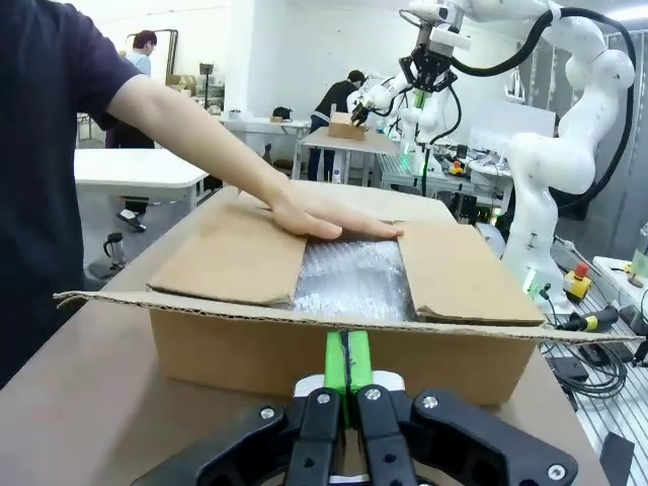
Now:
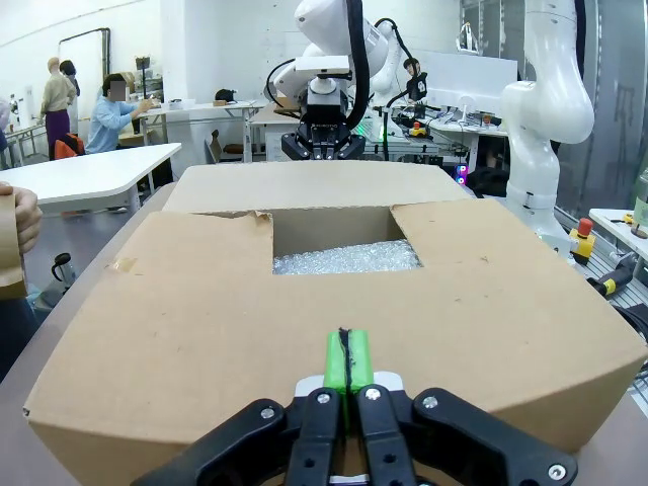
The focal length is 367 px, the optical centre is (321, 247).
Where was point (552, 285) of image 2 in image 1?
[482, 278]
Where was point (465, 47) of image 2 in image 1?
[512, 93]
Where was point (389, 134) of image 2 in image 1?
[429, 169]
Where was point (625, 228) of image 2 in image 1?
[622, 276]
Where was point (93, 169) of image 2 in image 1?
[156, 162]
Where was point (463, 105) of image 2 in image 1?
[501, 150]
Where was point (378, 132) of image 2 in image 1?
[419, 166]
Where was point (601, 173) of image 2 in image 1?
[631, 230]
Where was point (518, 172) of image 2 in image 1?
[521, 214]
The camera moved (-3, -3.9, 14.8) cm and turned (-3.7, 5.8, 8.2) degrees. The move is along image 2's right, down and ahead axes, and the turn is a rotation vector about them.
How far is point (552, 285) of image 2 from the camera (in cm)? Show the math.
Same point in image 1: (482, 278)
Lens distortion: too large to triangulate
Estimated depth: about 22.0 cm
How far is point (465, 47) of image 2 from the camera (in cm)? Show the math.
Same point in image 1: (512, 93)
Lens distortion: too large to triangulate
Estimated depth: about 264.8 cm
